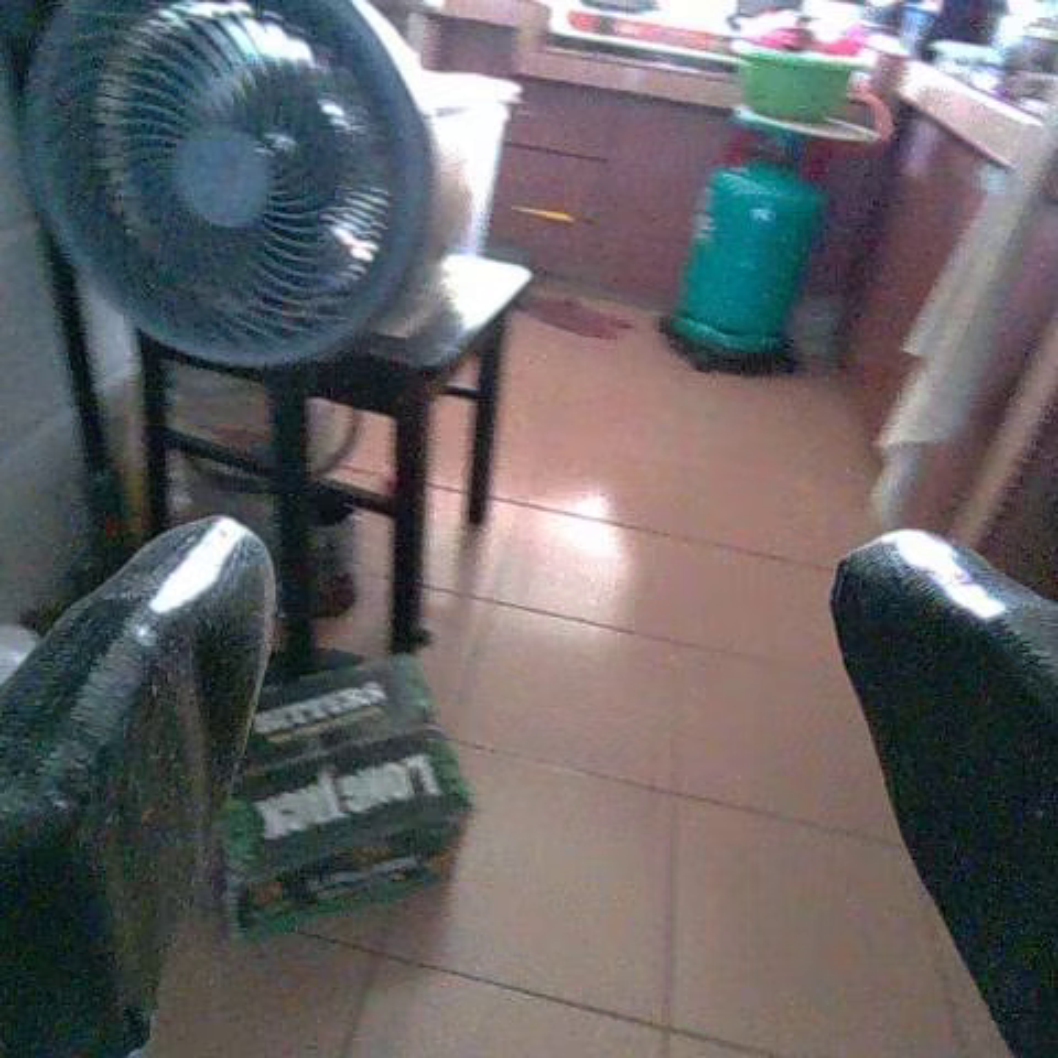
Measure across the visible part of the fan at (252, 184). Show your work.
True size ≈ 26.0 cm
Edges: (34, 184), (435, 184)
Size in the image = 435 - 34 = 401 px
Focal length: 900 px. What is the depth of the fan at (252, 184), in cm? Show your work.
Distance = focal length · true size / size in the image = 900 · 26.0 / 401 = 58.4 cm
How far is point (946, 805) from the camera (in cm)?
8.0
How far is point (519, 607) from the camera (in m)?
1.273
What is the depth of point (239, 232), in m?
0.573
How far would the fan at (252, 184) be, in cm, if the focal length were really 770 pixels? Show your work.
Distance = focal length · true size / size in the image = 770 · 26.0 / 401 = 49.9 cm
